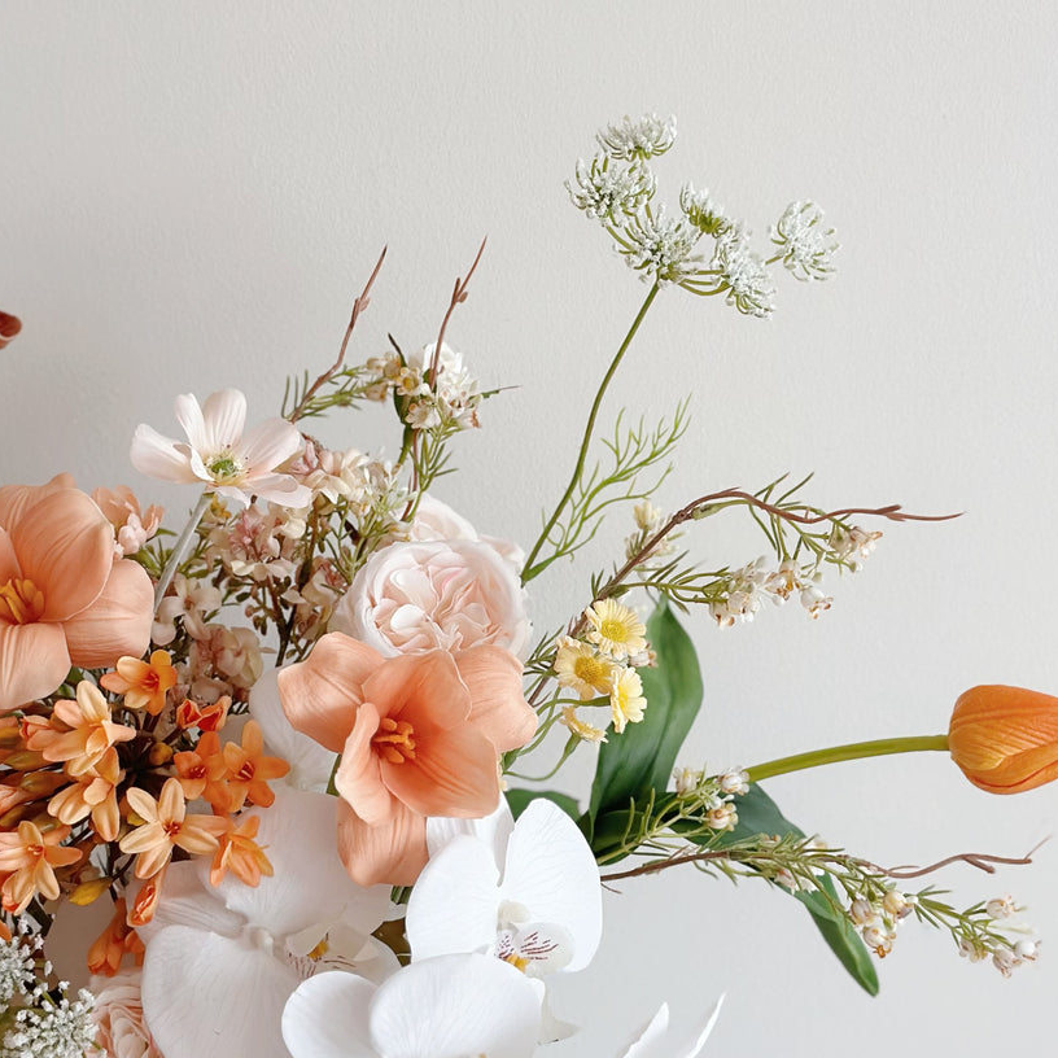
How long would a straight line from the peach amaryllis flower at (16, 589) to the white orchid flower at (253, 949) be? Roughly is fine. My estimate is 6 inches.
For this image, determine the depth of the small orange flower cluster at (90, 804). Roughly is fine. It's 30 inches away.
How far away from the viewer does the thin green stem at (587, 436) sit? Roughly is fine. The depth is 34 inches.
